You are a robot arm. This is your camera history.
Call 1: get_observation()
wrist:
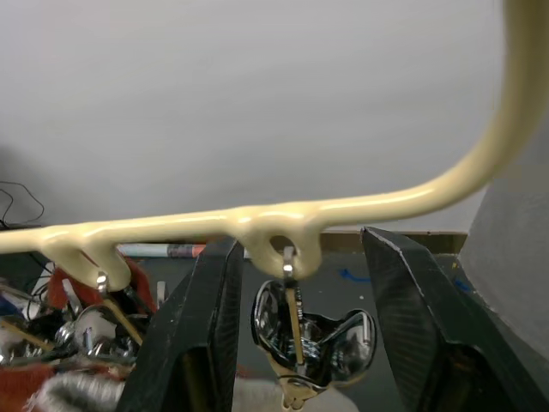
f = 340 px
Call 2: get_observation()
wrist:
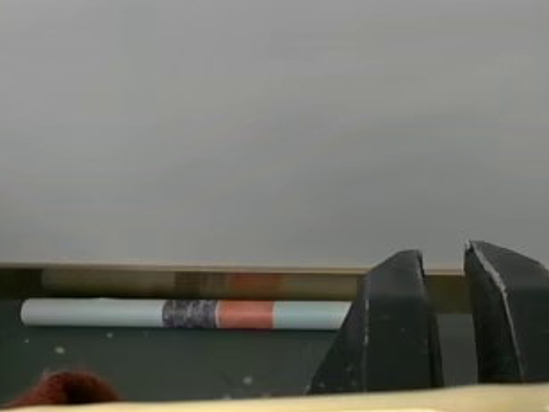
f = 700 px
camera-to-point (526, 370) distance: 67 mm
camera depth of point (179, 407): 67 mm
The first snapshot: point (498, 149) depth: 73 mm
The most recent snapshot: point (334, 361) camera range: 75 mm
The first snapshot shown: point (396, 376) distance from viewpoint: 77 mm
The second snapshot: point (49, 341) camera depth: 1212 mm
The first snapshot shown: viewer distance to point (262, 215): 93 mm
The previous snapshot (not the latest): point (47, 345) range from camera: 150 mm
